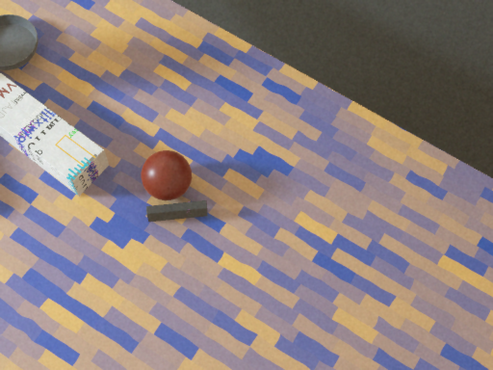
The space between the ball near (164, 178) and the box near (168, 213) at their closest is 0.6 centimeters.
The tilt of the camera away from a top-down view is 24°.
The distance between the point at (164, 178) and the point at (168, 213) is 5.0 centimeters.
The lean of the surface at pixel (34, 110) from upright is 90°.
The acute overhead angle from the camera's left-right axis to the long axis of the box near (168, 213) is 7°.
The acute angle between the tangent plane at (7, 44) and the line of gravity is 90°.
